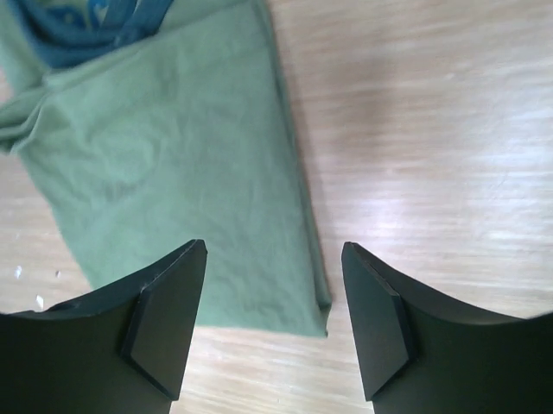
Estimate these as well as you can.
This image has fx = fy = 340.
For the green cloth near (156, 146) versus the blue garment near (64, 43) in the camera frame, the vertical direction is down.
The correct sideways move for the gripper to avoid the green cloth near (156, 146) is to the right.
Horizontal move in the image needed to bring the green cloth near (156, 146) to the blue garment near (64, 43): left.
